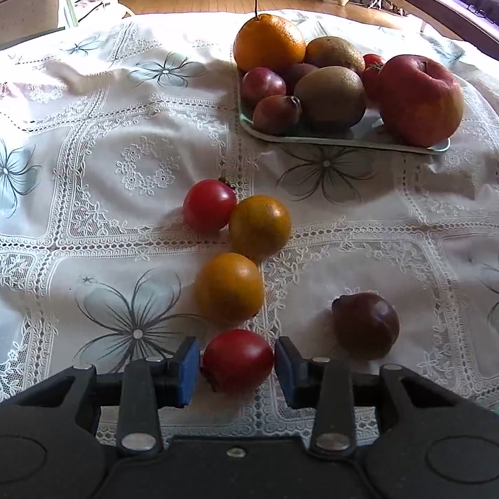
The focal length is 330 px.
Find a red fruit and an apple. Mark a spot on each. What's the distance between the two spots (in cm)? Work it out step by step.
Red fruit: pixel (238, 359), depth: about 15.6 cm
Apple: pixel (422, 102), depth: about 19.1 cm
Offset in the image plane: about 21.3 cm
Depth offset = 19.1 - 15.6 = 3.5 cm
Distance = sqrt(offset in the image plane^2 + depth offset^2) = sqrt(21.3^2 + 3.5^2) = 21.6 cm
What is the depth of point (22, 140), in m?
0.238
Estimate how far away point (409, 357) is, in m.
0.170
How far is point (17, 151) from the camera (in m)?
0.230
